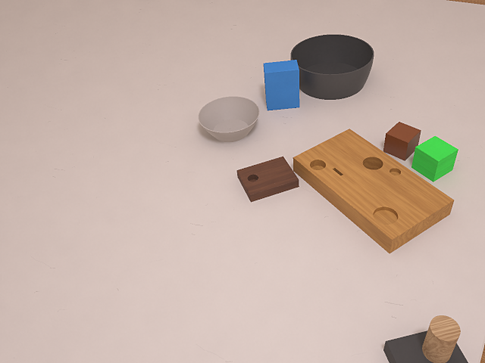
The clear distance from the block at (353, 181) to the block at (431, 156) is 2.9 cm.
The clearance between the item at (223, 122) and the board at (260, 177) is 6.3 cm.
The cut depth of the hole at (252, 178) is 0.9 cm.
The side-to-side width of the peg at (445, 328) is 2.6 cm.
